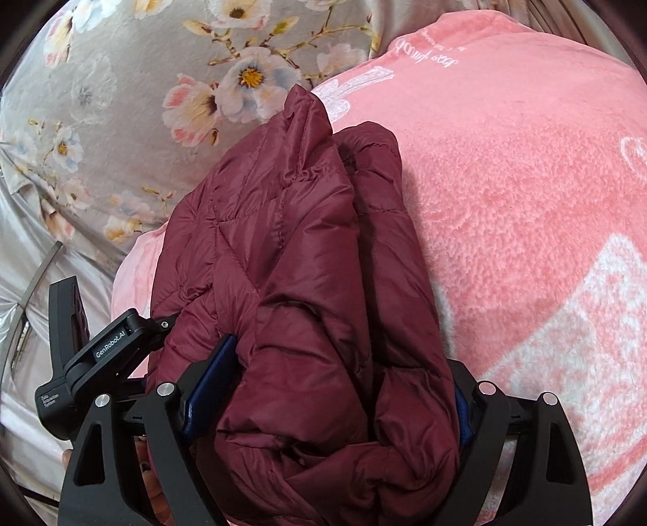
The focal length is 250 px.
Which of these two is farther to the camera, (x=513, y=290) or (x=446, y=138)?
(x=446, y=138)

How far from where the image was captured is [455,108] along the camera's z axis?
19.3 centimetres

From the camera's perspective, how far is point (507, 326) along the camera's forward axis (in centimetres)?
8.6

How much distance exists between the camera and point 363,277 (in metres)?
0.095

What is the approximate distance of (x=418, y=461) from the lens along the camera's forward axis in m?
0.053

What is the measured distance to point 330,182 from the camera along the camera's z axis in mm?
99

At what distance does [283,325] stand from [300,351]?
1.1 centimetres

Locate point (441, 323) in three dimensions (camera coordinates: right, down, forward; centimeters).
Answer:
(5.4, 2.4, 10.8)

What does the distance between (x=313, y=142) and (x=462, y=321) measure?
0.111 meters

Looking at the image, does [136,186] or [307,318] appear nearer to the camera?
[307,318]

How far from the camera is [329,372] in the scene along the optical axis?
6.7cm

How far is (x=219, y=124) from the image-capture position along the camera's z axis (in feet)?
1.810

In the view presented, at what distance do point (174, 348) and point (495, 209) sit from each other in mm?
201

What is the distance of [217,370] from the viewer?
0.086 m

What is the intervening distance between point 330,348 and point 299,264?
0.029m

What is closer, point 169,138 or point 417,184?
point 417,184

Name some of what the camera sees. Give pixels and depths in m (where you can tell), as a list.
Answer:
- grey floral sheet (121,101)
- pink blanket (526,202): 0.104 m
- jacket (291,243)

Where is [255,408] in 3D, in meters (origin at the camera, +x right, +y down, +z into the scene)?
(-0.019, 0.038, 0.061)
